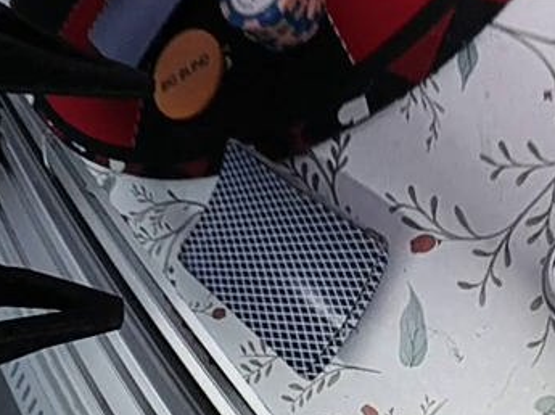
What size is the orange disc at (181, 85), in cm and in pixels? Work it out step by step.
Physical size ≈ 4.8 cm
Endpoints: (167, 115), (208, 33)
Size in the image = √((208 − 167)² + (115 − 33)²) = 92 px
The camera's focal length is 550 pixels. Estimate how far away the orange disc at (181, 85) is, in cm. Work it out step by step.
Depth = focal length × physical size ÷ size in the image = 550 × 4.8 ÷ 92 = 28.7 cm
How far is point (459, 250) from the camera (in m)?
0.184
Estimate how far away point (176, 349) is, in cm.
28.8
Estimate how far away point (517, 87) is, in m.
0.175
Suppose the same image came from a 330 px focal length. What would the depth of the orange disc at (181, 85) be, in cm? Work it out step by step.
Depth = focal length × physical size ÷ size in the image = 330 × 4.8 ÷ 92 = 17.2 cm
